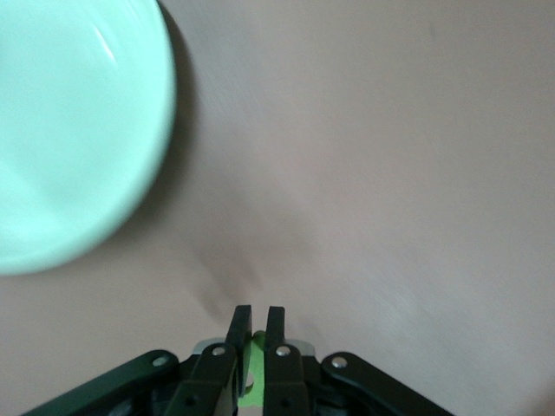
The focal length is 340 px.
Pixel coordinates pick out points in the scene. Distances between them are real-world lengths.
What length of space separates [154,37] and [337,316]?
0.189m

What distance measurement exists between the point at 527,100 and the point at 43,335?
1.065 feet

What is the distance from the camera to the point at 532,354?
20.1 centimetres

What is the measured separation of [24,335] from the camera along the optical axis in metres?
0.211

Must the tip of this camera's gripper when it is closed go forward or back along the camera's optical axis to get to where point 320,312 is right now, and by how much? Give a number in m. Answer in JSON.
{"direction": "forward", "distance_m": 0.039}

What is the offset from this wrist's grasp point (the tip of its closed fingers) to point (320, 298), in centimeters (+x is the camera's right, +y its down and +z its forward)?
(3.5, -1.0, 3.9)

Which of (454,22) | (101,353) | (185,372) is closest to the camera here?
(185,372)

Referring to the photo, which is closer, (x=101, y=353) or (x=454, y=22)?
(x=454, y=22)

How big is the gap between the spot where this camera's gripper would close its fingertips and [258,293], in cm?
4.2

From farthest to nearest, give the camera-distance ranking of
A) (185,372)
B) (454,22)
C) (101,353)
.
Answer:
(101,353), (454,22), (185,372)

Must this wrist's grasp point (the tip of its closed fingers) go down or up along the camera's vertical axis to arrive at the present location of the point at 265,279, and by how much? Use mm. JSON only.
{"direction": "up", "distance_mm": 21}

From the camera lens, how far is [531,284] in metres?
0.198

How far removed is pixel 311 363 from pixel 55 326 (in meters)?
0.179

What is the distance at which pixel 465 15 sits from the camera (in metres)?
0.188

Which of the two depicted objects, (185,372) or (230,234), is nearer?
(185,372)

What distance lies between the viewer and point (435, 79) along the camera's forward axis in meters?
0.191

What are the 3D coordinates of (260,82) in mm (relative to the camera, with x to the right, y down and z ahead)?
(-11, -75, 194)

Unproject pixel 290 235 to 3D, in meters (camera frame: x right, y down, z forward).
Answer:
(0.006, 0.014, 0.201)

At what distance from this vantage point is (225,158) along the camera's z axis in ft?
0.649

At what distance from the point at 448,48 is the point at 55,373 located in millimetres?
310

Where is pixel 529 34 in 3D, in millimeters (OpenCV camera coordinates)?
(140, -100, 187)

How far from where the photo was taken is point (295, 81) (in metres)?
0.194

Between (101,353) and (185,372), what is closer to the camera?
(185,372)

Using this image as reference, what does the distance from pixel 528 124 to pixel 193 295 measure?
221 millimetres

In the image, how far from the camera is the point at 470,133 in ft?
0.632

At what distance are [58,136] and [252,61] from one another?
0.403 ft

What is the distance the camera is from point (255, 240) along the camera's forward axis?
0.661 ft
